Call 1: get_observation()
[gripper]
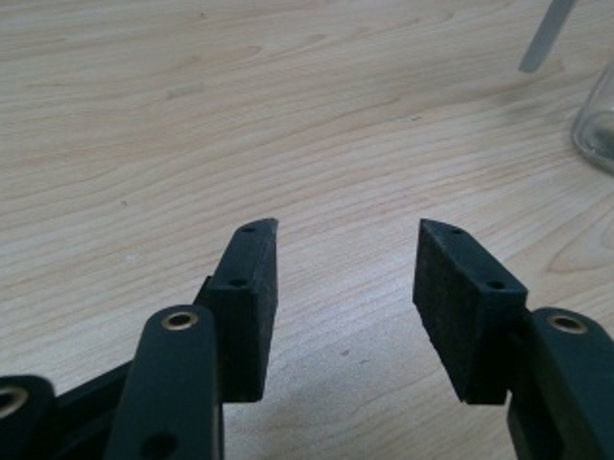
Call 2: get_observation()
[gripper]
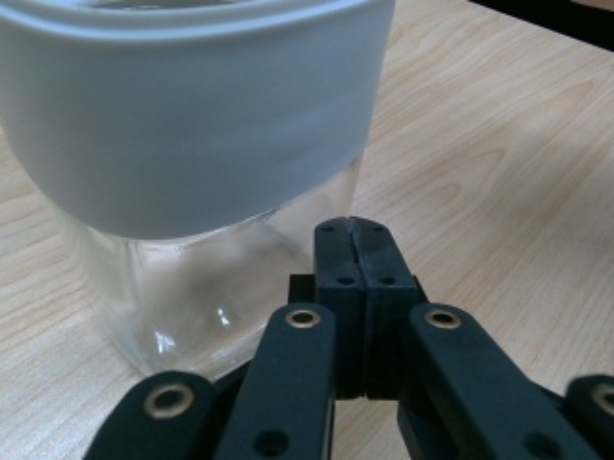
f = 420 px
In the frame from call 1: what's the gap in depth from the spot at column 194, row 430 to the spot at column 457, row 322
Around 35 mm
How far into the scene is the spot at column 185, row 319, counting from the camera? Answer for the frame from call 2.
Around 189 mm
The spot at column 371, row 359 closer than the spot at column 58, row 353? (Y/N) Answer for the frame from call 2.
Y
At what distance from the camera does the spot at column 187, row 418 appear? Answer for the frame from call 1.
Around 51 mm
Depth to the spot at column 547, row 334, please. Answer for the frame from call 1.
Around 67 mm
